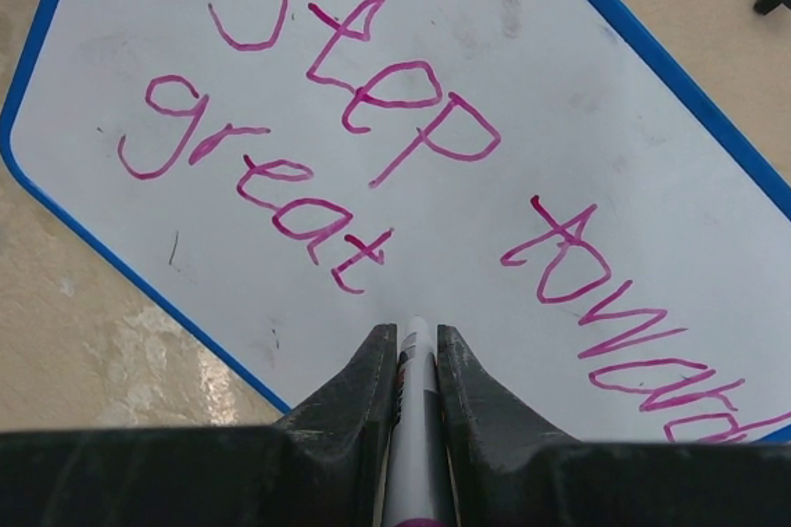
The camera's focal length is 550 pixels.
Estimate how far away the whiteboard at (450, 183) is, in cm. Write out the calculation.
Real span ≈ 29.7 cm
Edges: (16, 177), (789, 188)
Apparent span = sqrt((789 - 16)^2 + (188 - 177)^2) = 773 px
Depth = focal length * real span / apparent span = 550 * 29.7 / 773 = 21.1 cm
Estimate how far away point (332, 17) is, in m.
0.179
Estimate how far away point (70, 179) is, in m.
0.230
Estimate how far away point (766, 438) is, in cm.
20.1
